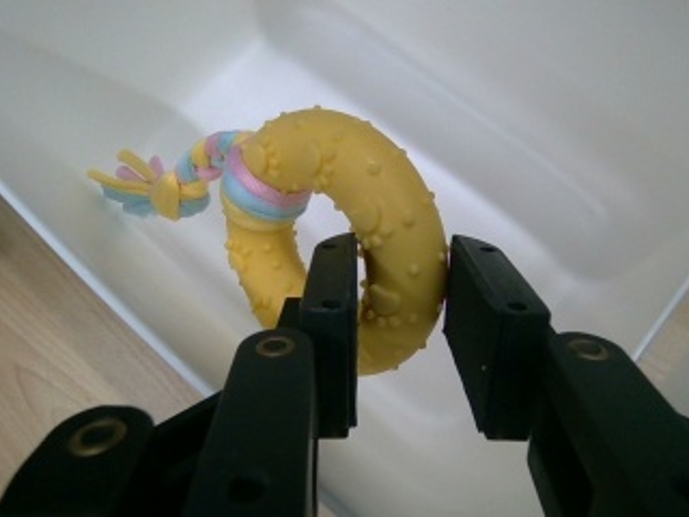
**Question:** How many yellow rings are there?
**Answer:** There is one yellow ring.

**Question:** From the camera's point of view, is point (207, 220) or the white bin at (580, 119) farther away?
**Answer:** Of the white bin at (580, 119) and point (207, 220), the more distant from the viewpoint is point (207, 220).

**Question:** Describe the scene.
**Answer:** A black two-jaw gripper is positioned around one side of a yellow, bumpy ring with a braided pastel tail. Behind it is a white plastic bin on a light wood-look surface.

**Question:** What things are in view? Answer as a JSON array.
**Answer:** ["yellow bumpy ring", "braided pastel cord", "white plastic bin", "black gripper", "light wood-look surface"]

